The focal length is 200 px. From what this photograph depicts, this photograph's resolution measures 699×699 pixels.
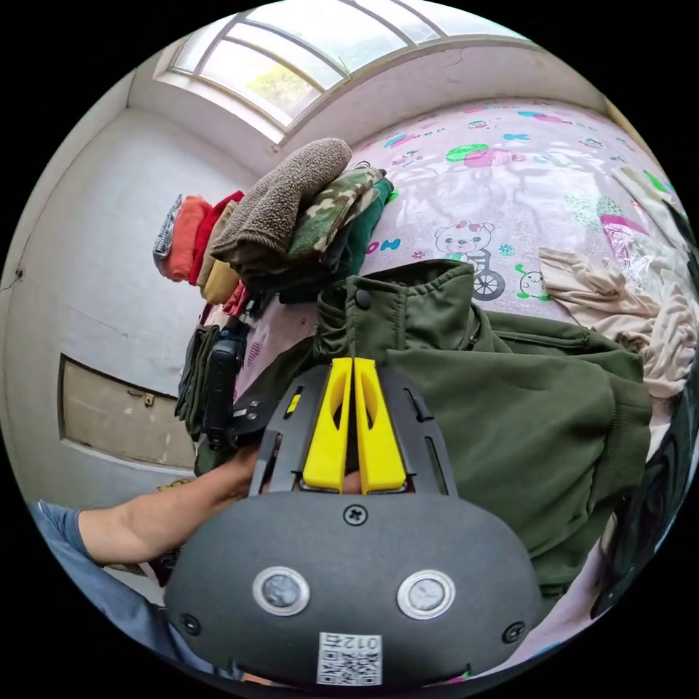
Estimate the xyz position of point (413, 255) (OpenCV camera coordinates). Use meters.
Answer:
(0.121, -0.194, 0.363)

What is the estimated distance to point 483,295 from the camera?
254 mm

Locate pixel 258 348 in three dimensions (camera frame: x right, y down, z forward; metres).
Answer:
(-0.310, -0.022, 0.635)

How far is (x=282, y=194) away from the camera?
0.26 meters

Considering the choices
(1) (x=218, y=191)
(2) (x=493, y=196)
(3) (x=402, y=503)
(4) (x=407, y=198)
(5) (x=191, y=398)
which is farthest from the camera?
(1) (x=218, y=191)

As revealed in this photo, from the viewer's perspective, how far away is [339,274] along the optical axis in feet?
1.23

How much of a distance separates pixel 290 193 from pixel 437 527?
15.90 inches

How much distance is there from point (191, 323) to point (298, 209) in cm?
204.3

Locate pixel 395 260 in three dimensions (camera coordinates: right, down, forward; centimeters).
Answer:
(9.0, -19.4, 38.8)

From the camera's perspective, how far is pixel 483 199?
29.7cm

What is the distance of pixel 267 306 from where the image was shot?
2.335 ft

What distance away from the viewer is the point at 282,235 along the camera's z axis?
290 mm

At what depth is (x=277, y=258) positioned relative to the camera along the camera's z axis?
0.32 meters

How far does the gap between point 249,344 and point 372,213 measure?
593 millimetres

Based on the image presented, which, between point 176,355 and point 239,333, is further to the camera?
point 176,355

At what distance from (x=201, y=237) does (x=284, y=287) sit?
49.4 cm

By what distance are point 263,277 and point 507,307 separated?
48.8 centimetres

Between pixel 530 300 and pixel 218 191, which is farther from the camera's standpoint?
pixel 218 191

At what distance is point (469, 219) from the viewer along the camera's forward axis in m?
0.31

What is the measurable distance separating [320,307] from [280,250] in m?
0.12

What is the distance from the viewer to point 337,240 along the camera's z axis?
32.4 centimetres

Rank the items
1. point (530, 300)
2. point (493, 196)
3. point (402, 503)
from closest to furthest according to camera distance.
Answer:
point (402, 503), point (530, 300), point (493, 196)

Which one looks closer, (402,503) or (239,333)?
(402,503)
